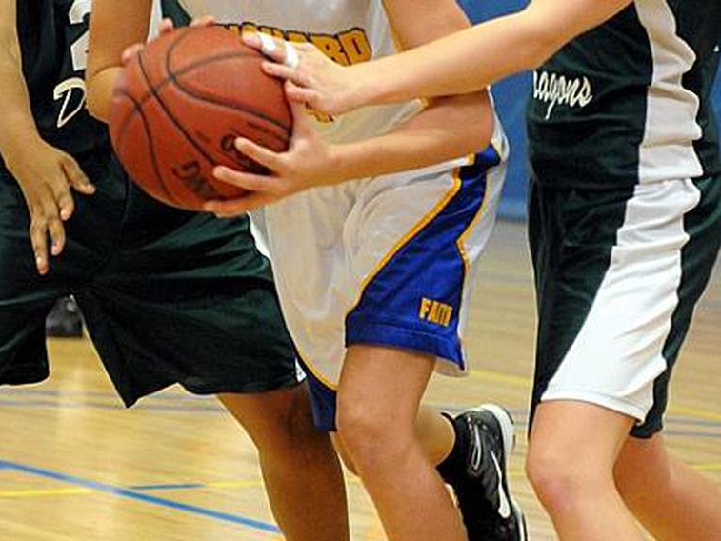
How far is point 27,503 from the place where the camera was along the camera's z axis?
8338 millimetres

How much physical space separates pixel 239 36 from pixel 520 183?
20.6 meters

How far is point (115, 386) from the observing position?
717 cm

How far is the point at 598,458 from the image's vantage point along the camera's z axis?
5554 millimetres

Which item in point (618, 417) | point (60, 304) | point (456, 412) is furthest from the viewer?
point (60, 304)

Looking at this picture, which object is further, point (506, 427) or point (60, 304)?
point (60, 304)

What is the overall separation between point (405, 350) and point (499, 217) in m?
20.6

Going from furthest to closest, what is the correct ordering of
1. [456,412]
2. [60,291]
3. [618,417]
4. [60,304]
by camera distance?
[60,304] → [456,412] → [60,291] → [618,417]

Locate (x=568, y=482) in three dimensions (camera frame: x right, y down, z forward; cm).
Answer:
(33, 33, 551)

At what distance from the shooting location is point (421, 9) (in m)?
5.47

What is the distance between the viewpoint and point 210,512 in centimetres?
830

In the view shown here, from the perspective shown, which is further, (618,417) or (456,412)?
(456,412)

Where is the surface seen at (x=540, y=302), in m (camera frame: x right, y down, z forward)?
(0.31, 0.06, 6.09)

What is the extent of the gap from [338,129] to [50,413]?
457 cm

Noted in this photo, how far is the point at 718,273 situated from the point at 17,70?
1478cm

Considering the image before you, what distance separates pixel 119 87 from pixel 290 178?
1.16ft

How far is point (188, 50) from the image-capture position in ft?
16.3

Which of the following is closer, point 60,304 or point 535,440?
point 535,440

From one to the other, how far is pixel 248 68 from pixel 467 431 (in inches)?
104

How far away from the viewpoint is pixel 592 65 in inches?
235

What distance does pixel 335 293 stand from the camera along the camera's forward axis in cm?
628

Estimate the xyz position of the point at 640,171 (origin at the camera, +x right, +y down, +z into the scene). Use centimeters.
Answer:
(47, -17, 588)

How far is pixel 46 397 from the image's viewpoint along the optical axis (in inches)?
437
